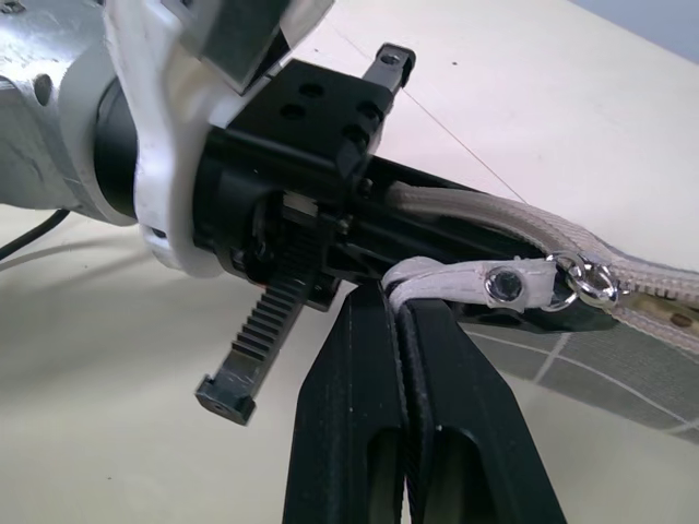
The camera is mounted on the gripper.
From the lens, the spot at pixel x=664, y=305 is about 8.6 cm away.
The depth of the spot at pixel x=188, y=253 is 11.2 cm.
Of the spot at pixel x=226, y=415 and the spot at pixel x=455, y=358, the one sitting further away is the spot at pixel x=226, y=415.
A straight line from the spot at pixel x=189, y=96 to the spot at pixel x=69, y=157 would be 4.1 cm long.
From where the picture was taken, the spot at pixel x=189, y=96 is about 8.7 cm away.
The direct distance between the spot at pixel x=455, y=358 and the spot at pixel x=188, y=253 works out to 7.5 cm.
